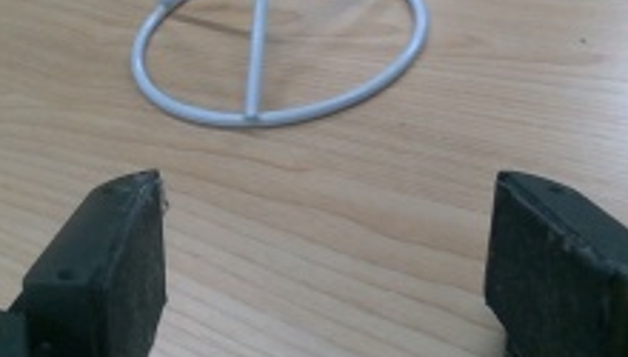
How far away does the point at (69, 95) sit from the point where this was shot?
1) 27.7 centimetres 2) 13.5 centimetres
1

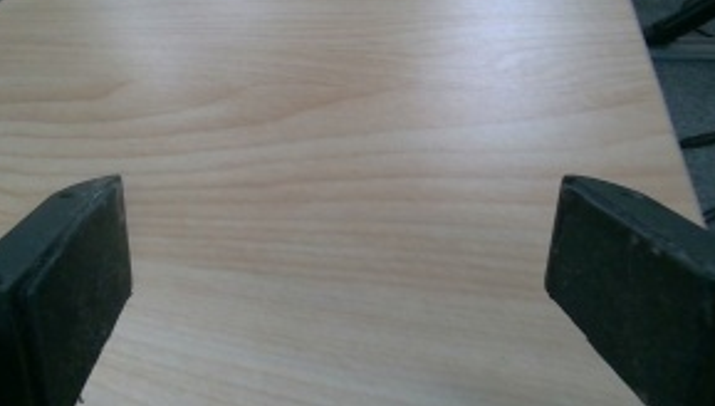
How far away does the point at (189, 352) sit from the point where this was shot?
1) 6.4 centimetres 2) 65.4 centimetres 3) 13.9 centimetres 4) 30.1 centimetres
3

